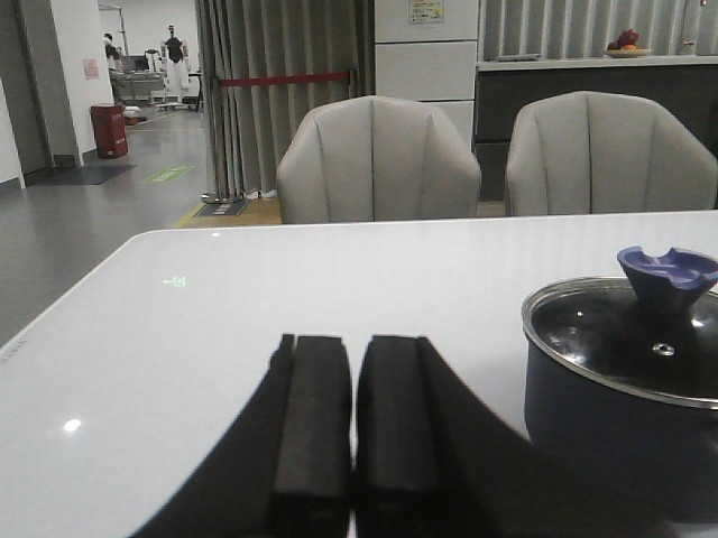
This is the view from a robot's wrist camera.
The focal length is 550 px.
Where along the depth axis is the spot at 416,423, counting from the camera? around 8.5 centimeters
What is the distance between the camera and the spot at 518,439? around 7.5 centimeters
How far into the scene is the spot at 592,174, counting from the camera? around 133.3 centimeters
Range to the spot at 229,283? around 69.1 centimeters
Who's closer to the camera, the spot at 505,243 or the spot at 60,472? the spot at 60,472
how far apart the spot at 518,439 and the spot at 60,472 around 40.2 centimeters
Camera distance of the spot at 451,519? around 6.9 centimeters
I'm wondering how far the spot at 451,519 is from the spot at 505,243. around 76.3 centimeters
